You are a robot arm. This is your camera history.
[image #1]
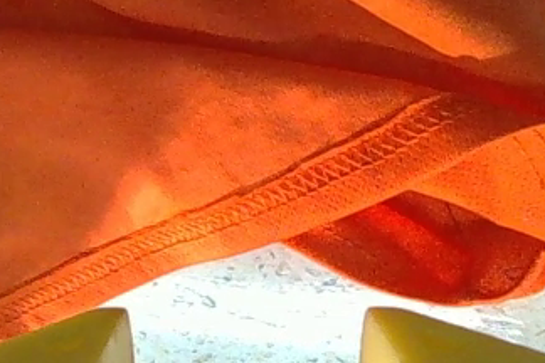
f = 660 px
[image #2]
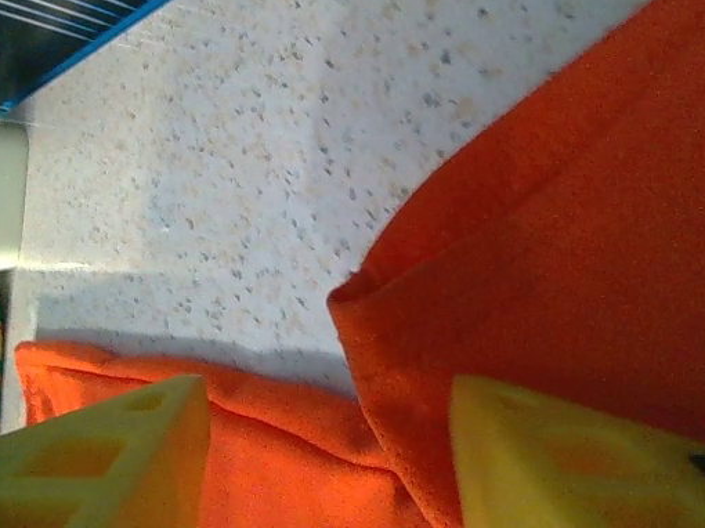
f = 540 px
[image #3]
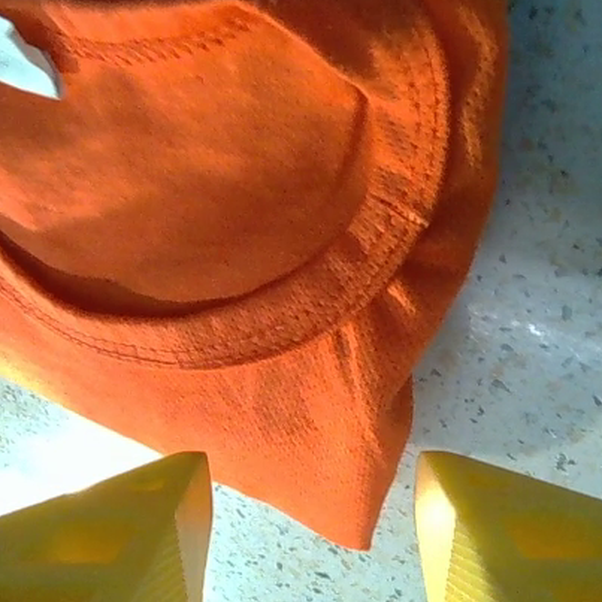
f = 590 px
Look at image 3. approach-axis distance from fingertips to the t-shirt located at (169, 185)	48 millimeters
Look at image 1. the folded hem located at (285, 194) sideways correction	right: 11 millimeters
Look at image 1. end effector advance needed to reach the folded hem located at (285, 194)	72 millimeters
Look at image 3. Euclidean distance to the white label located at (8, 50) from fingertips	103 millimeters
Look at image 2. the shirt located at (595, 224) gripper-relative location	right: 49 millimeters; up: 24 millimeters; forward: 19 millimeters
